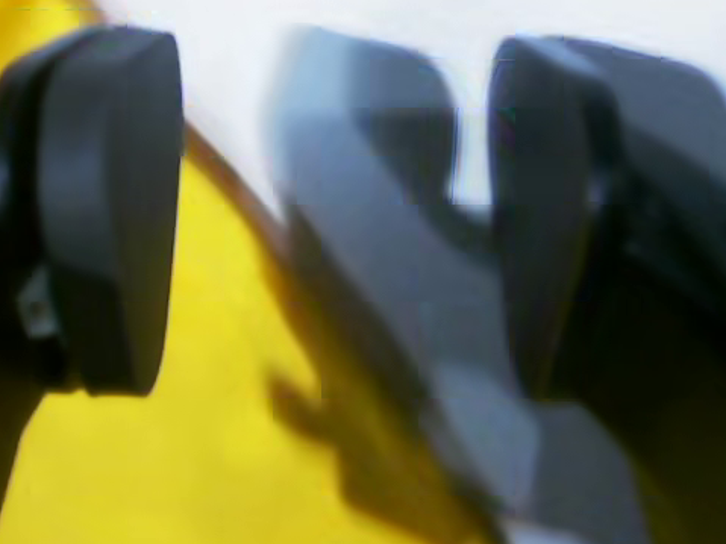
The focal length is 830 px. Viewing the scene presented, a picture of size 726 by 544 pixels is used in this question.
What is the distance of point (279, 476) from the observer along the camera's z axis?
177 mm

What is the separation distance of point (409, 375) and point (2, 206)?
3.52 inches

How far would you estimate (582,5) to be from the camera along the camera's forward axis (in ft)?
0.392

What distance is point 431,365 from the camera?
151mm

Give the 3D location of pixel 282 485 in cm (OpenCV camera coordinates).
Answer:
(-1.7, 4.3, 17.7)

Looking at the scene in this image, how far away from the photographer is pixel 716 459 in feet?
0.246

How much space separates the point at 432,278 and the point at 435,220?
0.034 ft

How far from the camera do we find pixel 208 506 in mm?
190

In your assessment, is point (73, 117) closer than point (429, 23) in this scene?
Yes

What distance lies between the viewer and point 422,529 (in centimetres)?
16.4

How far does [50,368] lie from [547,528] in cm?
9.4

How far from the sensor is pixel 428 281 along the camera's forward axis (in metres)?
0.146

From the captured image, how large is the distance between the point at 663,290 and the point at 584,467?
0.244ft

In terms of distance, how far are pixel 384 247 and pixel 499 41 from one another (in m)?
0.042

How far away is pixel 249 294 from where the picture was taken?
6.54 inches

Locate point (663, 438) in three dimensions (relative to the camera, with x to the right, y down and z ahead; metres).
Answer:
(0.028, 0.015, 0.082)

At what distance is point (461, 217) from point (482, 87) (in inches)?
0.87

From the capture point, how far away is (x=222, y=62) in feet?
0.496

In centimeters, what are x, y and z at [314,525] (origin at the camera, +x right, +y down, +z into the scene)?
(-1.0, 5.1, 17.6)
